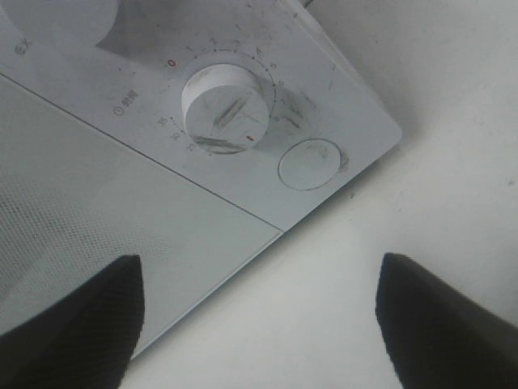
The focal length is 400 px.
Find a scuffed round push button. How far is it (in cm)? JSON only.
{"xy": [312, 164], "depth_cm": 21.7}
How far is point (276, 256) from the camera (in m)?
0.271
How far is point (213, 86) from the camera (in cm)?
15.9
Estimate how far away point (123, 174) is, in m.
0.198
